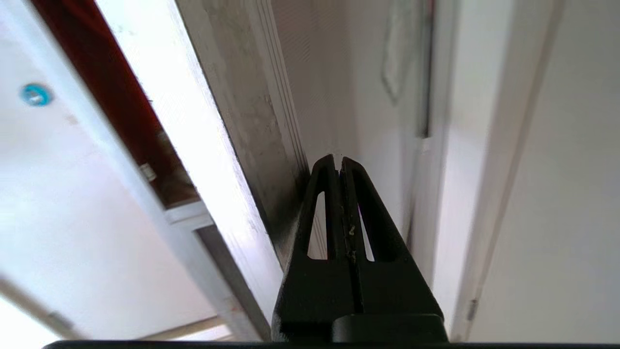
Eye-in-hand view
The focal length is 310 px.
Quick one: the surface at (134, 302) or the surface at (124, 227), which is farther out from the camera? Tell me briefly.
The surface at (134, 302), I'd say.
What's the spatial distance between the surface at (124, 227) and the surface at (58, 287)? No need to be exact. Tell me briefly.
Around 0.35 m, point to point.
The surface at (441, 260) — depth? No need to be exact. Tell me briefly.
0.90 m or so.
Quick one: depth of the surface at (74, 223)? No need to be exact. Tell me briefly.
Looks like 0.89 m.
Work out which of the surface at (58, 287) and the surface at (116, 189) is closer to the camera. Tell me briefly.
Closer: the surface at (116, 189)
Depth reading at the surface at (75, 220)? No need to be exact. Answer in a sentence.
Its depth is about 0.88 m.
